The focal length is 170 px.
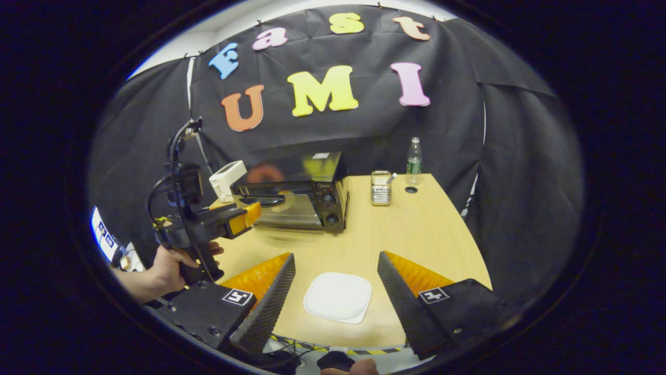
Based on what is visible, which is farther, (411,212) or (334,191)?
(411,212)

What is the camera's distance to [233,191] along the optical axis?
47.1 centimetres

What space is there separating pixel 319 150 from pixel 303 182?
51.2 cm

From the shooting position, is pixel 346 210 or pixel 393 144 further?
pixel 393 144

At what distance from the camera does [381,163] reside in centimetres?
87.9

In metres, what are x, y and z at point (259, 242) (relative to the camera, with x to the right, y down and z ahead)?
(-0.244, 0.192, 0.491)

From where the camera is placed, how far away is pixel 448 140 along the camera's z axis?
0.739m

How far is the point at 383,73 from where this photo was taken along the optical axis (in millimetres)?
624

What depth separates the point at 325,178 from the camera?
426mm

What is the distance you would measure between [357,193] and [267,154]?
2.004 ft

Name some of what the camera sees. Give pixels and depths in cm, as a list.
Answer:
- plate (338,297): 30.1 cm

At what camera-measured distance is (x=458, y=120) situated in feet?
2.159

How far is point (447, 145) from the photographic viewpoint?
75.5cm

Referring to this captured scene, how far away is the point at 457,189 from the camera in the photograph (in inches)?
34.70

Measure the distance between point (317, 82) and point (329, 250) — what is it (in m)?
0.870

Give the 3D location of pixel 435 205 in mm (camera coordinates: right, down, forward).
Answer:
(370, 62, 529)

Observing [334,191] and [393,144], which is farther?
[393,144]

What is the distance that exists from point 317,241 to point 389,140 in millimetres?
668
